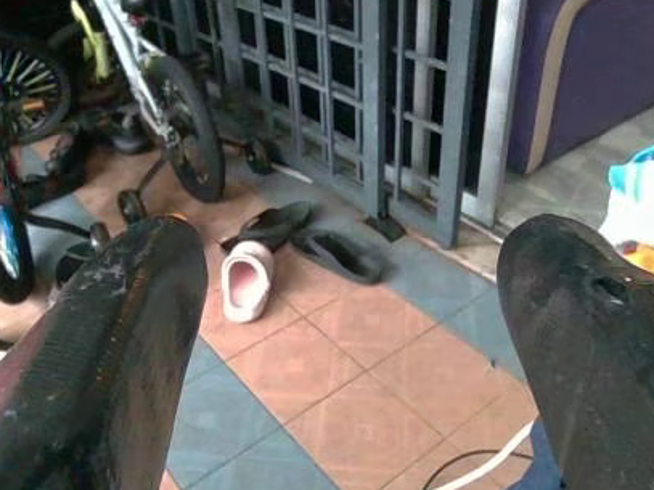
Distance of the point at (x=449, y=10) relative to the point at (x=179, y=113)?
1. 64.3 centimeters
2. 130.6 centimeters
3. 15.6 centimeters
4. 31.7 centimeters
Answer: 1
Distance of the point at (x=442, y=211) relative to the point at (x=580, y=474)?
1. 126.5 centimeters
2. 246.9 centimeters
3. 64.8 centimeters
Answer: 1
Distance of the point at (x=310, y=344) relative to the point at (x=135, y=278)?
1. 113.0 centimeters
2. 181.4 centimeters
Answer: 1
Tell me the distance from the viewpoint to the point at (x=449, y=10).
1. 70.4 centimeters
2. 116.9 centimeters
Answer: 2
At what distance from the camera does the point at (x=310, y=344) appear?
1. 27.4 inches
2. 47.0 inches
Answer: 2
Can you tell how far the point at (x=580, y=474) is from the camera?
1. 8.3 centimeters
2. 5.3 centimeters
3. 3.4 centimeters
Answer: 1
